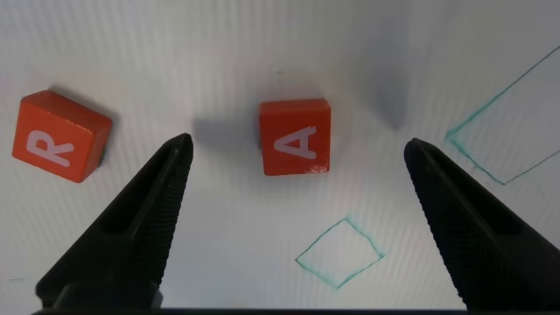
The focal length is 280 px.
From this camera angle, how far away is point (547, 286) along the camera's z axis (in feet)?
0.20

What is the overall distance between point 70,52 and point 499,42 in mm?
176

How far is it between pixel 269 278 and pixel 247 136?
0.10 metres

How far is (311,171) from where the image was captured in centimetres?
12.3

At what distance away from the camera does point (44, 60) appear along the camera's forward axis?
11.7cm

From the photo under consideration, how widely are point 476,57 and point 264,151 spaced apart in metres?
0.10

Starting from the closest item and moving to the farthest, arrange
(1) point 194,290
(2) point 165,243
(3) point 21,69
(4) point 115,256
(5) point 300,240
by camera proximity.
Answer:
(4) point 115,256
(2) point 165,243
(3) point 21,69
(5) point 300,240
(1) point 194,290

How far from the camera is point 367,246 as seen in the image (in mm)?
166

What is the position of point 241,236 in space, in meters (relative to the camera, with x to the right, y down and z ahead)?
(-0.019, 0.046, 0.162)

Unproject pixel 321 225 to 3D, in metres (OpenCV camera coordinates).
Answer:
(0.026, 0.038, 0.158)

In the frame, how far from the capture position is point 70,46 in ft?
0.38

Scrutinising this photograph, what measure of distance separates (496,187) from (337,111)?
0.10 m

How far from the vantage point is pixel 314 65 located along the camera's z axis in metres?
0.12

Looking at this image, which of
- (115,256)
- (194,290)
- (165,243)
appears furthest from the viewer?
(194,290)

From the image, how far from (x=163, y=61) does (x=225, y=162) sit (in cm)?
5.3

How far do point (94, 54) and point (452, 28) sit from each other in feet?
0.48

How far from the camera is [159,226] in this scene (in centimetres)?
8.9

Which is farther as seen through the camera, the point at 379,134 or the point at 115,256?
the point at 379,134

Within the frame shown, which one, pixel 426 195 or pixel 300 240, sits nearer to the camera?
pixel 426 195

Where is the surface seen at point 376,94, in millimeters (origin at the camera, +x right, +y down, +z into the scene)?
(45, -28, 124)

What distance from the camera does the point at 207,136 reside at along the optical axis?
0.13 metres

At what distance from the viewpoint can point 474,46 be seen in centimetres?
11.5
